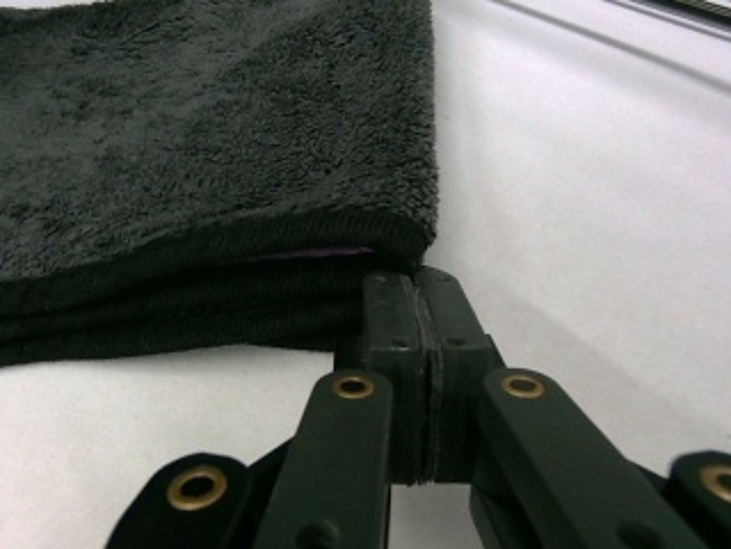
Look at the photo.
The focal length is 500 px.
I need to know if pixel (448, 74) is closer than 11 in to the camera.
Yes.
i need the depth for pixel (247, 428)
4.5 in.
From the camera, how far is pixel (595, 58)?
6.2 in.
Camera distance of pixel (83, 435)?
4.7 in.
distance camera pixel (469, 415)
2.9 in.
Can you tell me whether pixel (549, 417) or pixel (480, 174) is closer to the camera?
Pixel (549, 417).
